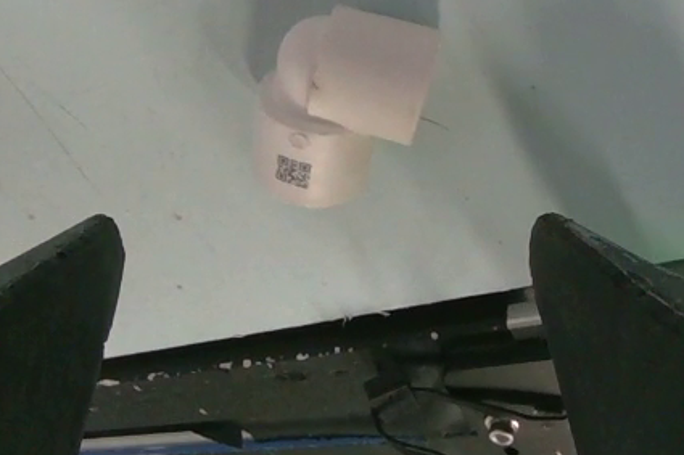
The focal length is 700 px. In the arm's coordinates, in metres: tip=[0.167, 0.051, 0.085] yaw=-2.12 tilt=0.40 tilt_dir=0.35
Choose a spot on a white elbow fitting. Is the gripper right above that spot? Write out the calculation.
White elbow fitting: pixel (346, 86)
Where the gripper would land: (378, 112)
Offset right in the picture ≈ -0.009 m
Offset up in the picture ≈ 0.006 m
Picture right, in the arm's axes = (cos(yaw), sin(yaw)) = (cos(-2.12), sin(-2.12)) = (-0.522, -0.853)
Picture up, in the arm's axes = (-sin(yaw), cos(yaw)) = (0.853, -0.522)
Move = offset right × picture right + offset up × picture up = -0.009 × (-0.522, -0.853) + 0.006 × (0.853, -0.522) = (0.010, 0.005) m
Target = tip + move = (0.167, 0.051) + (0.010, 0.005) = (0.177, 0.056) m
Distance to move = √(0.010² + 0.005²) = 0.011 m
Lined up (within 0.02 m)? 0.011 < 0.02, so yes
